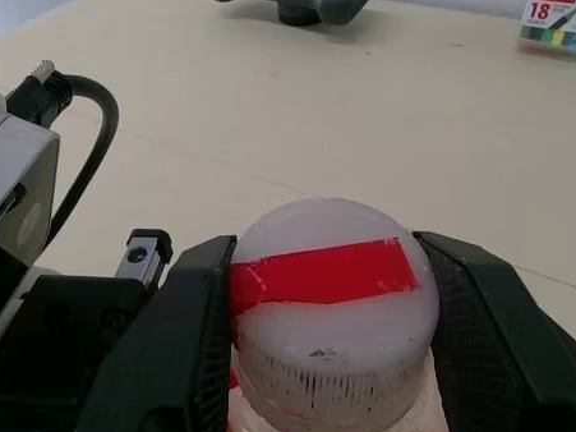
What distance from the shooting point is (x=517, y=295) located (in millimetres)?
72

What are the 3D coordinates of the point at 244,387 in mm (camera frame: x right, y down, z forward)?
(-8, 30, 88)

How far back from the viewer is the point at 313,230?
89 millimetres

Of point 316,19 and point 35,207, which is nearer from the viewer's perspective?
point 35,207

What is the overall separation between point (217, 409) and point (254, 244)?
0.029 metres

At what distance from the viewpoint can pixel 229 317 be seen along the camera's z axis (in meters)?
0.083

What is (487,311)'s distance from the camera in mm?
69

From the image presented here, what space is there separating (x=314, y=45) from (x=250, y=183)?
0.249 m

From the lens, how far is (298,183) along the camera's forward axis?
39.6 cm

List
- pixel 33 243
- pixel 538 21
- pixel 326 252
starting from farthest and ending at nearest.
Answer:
1. pixel 538 21
2. pixel 33 243
3. pixel 326 252

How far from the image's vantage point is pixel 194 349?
2.47 inches

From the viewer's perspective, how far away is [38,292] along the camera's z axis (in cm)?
12.9

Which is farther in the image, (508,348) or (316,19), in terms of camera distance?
(316,19)

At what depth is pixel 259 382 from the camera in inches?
3.26

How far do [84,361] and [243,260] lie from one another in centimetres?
5.6

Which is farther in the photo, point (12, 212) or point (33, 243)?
point (33, 243)

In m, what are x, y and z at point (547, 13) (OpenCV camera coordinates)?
(0.257, -0.201, 0.497)

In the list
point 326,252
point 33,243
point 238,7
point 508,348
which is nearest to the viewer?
point 508,348

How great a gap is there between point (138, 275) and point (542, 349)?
114 millimetres

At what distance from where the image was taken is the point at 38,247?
124 mm

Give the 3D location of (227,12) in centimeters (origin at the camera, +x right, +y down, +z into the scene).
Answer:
(-7.9, -26.9, 65.4)

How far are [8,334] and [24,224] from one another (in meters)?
0.033
